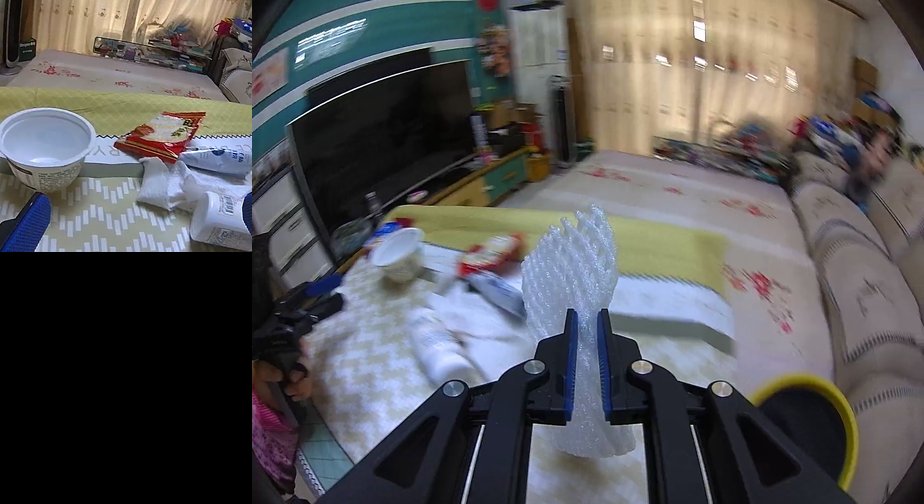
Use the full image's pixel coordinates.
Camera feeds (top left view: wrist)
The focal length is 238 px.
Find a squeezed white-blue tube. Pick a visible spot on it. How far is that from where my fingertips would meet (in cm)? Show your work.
Where the fingertips would meet: at (143, 192), depth: about 13.1 cm
Squeezed white-blue tube: at (217, 159), depth: about 26.3 cm
Forward = object depth - fingertip depth = 26.3 - 13.1 = 13.2 cm
Right of the fingertips: about 8.5 cm
Down from the fingertips: about -0.1 cm
Distance = sqrt(forward^2 + right^2 + down^2) = sqrt(13.2^2 + 8.5^2 + (-0.1)^2) = 15.7 cm
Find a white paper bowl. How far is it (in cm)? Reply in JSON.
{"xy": [48, 142], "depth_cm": 23.0}
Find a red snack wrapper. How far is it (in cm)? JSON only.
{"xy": [165, 132], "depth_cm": 28.7}
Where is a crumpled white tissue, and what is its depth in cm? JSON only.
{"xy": [169, 181], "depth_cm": 21.8}
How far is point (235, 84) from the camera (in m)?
1.85
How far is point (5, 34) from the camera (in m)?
1.80
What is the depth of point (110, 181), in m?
0.24
